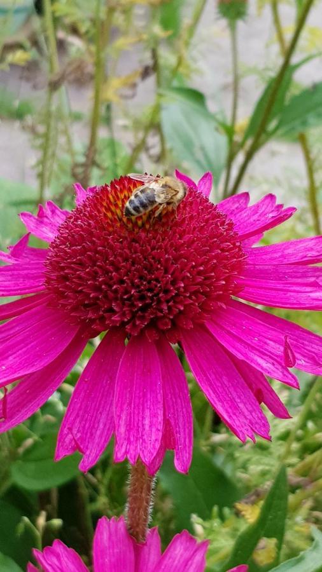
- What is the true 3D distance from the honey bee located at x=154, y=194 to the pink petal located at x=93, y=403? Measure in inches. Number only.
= 1.9
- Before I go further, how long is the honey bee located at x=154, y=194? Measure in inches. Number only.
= 0.5
